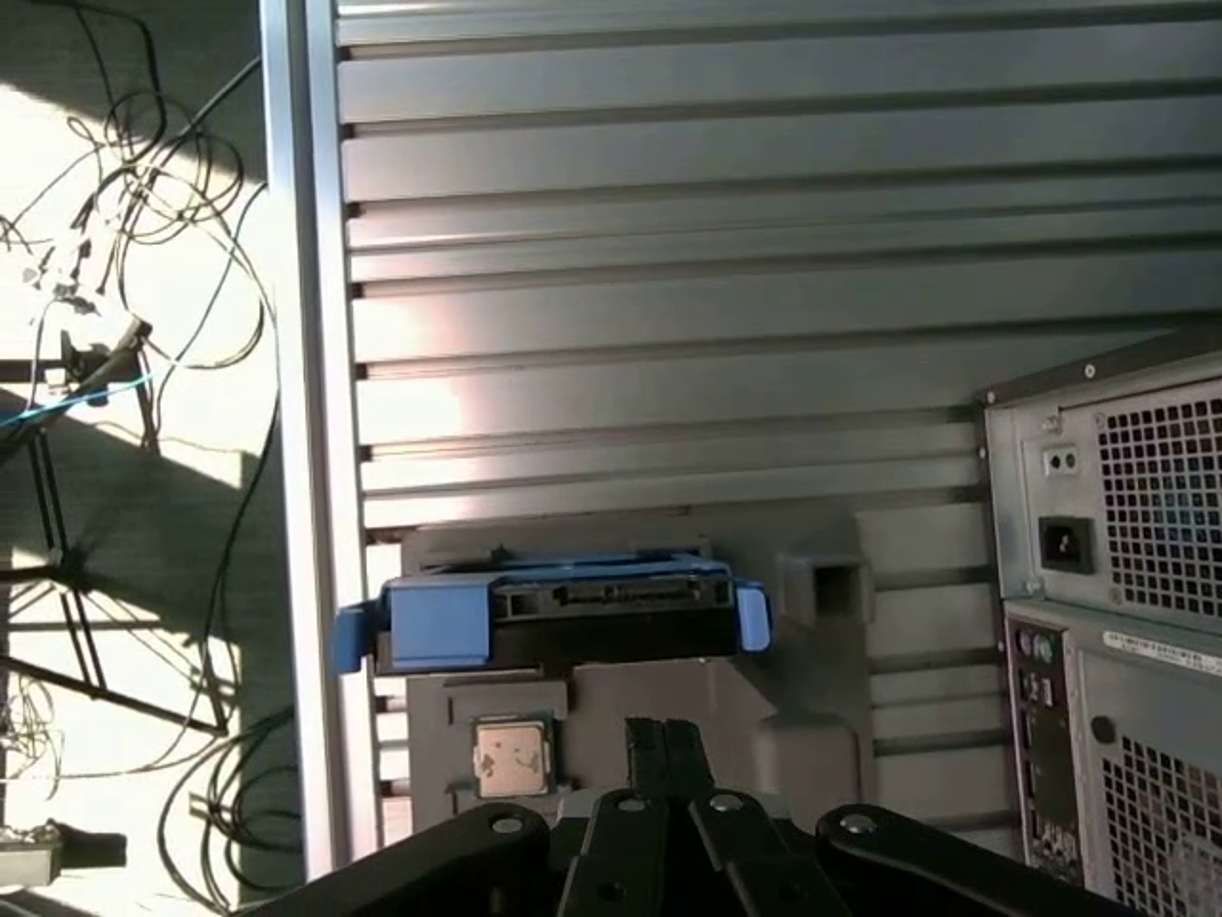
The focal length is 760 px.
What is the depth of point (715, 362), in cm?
36.9
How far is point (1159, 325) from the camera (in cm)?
37.8
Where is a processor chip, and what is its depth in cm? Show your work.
Position in the image: (510, 763)
Edges: (474, 759), (548, 759)
Size in the image = 548 − 474 = 74 px
True size ≈ 3.3 cm
Distance from the camera = focal length × true size / size in the image = 760 × 3.3 / 74 = 33.9 cm
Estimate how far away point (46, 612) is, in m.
1.153
